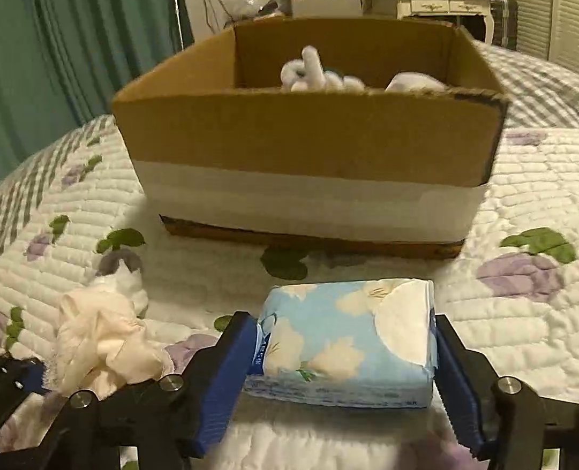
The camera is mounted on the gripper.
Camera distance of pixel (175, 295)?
19.8 centimetres
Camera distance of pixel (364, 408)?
11.1 centimetres
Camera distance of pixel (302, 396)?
10.8 centimetres
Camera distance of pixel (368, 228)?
17.6 centimetres
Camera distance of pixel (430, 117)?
12.1 centimetres
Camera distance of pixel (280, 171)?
16.0 centimetres
